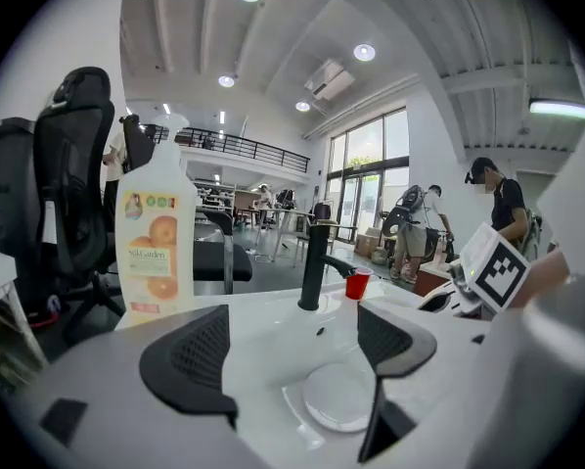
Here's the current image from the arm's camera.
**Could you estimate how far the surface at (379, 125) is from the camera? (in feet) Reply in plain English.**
Depth: 12.5 feet.

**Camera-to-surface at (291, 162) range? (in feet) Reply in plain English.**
Close to 21.0 feet.

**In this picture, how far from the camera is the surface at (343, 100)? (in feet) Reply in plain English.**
Depth: 13.8 feet.

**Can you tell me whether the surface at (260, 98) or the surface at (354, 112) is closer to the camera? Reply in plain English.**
The nearer one is the surface at (354, 112).

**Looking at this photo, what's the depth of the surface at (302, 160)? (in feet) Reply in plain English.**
That's 21.8 feet.

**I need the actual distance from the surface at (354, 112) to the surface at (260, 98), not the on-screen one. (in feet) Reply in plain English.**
I'd say 12.2 feet.

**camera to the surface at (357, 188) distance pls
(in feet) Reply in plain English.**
That's 15.4 feet.

